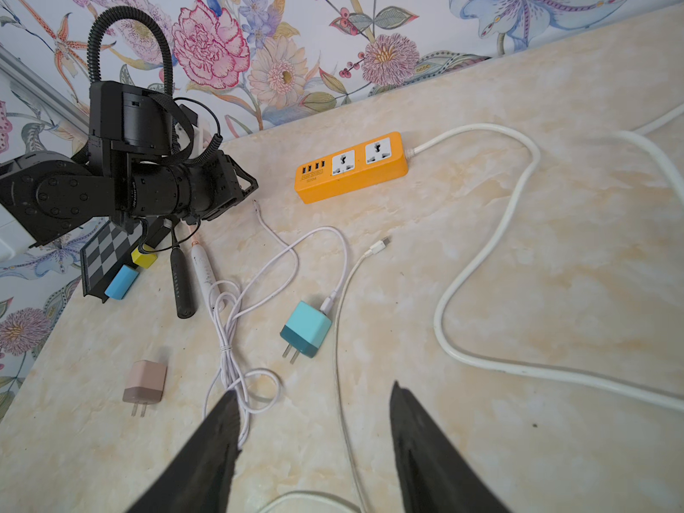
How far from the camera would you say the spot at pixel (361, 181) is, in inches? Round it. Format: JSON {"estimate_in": 16}
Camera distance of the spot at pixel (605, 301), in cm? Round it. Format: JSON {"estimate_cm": 26}
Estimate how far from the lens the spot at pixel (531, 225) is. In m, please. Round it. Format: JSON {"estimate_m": 0.30}
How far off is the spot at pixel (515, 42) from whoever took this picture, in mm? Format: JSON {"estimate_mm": 432}
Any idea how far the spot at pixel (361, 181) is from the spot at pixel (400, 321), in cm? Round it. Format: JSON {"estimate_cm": 19}
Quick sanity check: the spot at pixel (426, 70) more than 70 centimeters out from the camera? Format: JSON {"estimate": false}
